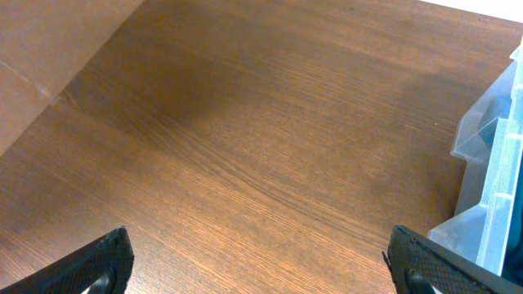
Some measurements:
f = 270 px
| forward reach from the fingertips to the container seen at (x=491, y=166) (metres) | 0.11 |
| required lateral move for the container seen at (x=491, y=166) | right |
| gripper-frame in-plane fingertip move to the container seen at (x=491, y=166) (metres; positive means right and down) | 0.18, 0.03 |
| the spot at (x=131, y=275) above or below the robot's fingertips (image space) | below |
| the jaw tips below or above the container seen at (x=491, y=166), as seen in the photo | below |
